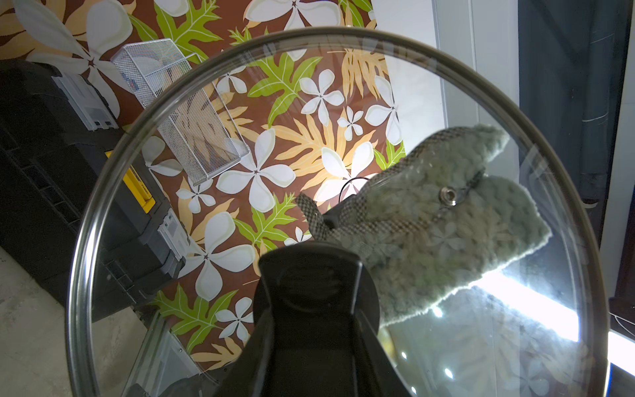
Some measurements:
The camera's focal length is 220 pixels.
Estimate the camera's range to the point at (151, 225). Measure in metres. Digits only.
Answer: 0.435
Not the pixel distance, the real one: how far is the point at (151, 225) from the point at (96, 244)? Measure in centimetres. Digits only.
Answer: 35.2
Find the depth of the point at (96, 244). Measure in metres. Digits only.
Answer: 0.137
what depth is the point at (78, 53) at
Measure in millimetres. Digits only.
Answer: 488
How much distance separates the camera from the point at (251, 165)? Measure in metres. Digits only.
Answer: 0.646
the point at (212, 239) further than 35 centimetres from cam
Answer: yes
